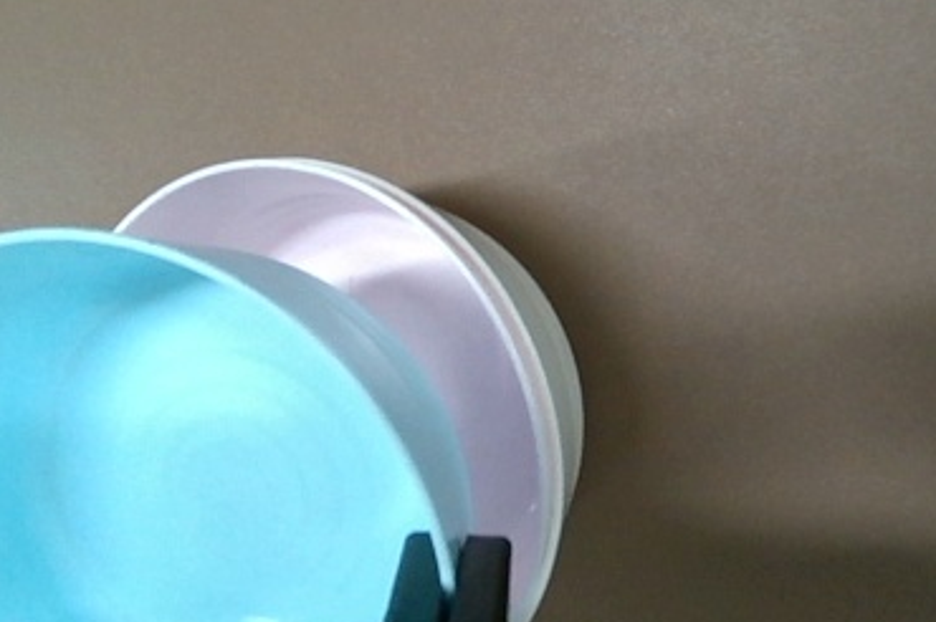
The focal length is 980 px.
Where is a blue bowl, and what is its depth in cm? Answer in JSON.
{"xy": [89, 486], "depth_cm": 19.2}
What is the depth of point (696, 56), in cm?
21.2
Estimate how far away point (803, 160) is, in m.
0.205
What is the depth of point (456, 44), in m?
0.234
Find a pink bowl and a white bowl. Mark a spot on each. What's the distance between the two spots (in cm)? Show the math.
Pink bowl: at (395, 286), depth ~ 23.9 cm
White bowl: at (557, 365), depth ~ 21.4 cm
Difference across the image ~ 4.2 cm
Depth difference = 23.9 - 21.4 = 2.5 cm
Straight-line distance = sqrt(difference across the image**2 + depth difference**2) = sqrt(4.2**2 + 2.5**2) = 4.9 cm
